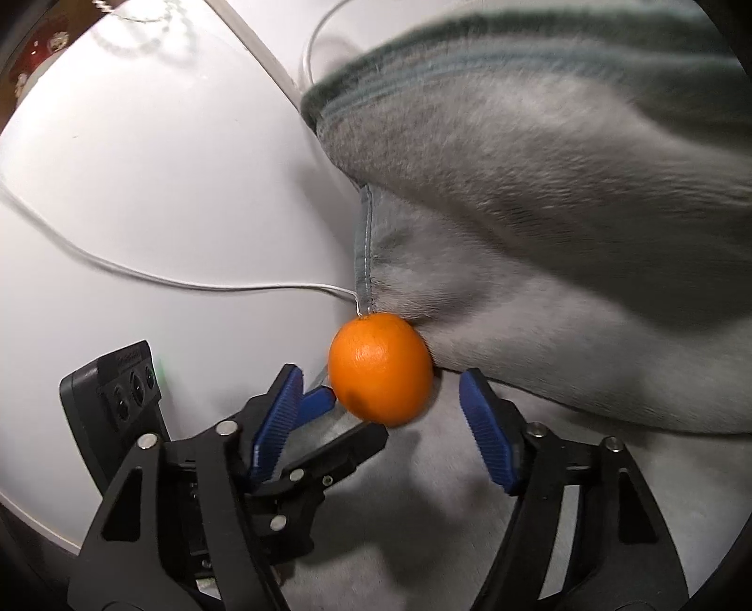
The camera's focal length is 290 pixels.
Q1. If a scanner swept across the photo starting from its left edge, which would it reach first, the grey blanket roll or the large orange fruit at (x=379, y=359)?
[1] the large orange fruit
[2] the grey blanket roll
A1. [1]

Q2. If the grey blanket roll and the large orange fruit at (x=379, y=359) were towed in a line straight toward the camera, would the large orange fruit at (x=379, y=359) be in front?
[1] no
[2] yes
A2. [1]

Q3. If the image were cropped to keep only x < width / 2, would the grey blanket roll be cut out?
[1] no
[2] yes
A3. [2]

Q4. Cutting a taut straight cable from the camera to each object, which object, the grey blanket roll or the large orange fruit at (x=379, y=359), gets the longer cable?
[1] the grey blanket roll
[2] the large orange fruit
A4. [2]

